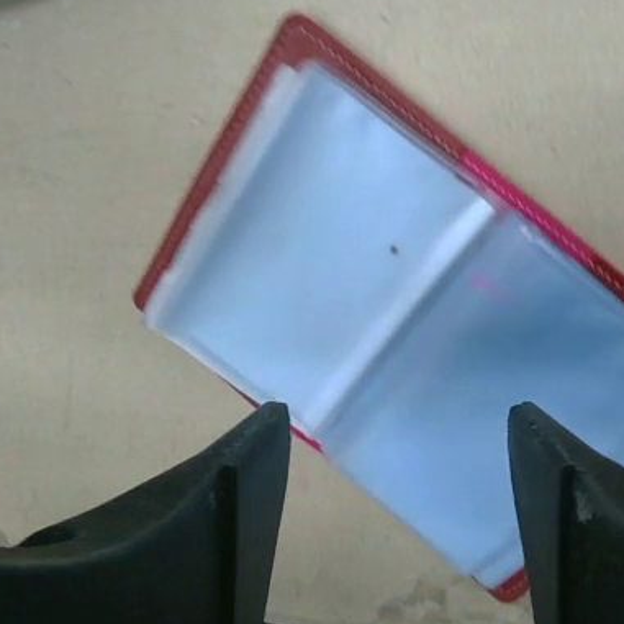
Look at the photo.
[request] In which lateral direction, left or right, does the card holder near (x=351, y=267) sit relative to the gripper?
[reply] Left
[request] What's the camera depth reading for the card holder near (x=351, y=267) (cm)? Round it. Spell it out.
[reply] Eighteen centimetres
